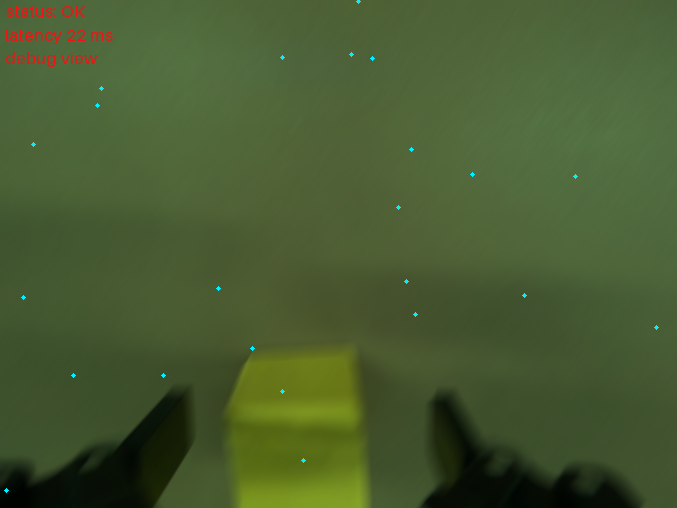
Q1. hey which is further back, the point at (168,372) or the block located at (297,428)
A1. the point at (168,372)

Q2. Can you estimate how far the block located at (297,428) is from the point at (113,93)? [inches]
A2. 6.0 in

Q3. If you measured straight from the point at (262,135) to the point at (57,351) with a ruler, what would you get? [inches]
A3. 5.4 in

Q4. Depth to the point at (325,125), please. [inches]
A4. 6.8 in

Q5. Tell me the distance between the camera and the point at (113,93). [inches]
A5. 6.6 in

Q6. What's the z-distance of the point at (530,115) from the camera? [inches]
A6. 6.9 in

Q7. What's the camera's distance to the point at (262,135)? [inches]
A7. 6.8 in

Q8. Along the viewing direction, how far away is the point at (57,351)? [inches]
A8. 7.3 in

